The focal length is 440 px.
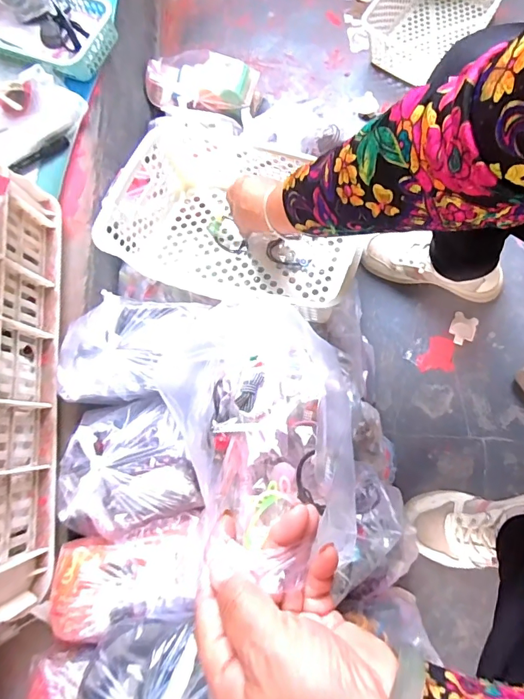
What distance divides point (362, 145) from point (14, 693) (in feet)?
2.060

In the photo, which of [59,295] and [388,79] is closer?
[59,295]

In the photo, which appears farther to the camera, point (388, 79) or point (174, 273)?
point (388, 79)

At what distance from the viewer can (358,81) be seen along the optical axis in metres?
0.796

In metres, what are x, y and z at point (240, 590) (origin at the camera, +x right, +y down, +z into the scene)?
(-0.005, 0.113, 0.238)

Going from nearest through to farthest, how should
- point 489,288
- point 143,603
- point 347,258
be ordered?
point 143,603 → point 347,258 → point 489,288

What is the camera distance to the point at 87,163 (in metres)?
0.653

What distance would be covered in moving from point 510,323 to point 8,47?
88.1 cm

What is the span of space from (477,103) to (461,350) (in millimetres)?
538

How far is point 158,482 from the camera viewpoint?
50.8cm

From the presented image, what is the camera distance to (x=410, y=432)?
0.667 metres

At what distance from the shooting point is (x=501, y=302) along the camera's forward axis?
667 millimetres

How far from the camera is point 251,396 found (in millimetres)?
403

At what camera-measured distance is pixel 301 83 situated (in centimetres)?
83.2

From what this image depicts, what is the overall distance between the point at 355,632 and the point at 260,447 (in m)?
0.165

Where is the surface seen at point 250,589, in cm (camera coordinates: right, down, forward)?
(-0.1, 11.2, 23.8)

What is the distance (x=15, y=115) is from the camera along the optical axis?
0.669 metres

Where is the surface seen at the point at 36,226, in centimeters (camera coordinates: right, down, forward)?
(-26.8, -16.3, 58.5)

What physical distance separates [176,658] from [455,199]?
450 millimetres

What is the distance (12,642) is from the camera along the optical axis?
557 millimetres

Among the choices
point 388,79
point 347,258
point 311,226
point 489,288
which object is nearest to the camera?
point 311,226

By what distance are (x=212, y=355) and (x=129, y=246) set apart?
0.621 ft
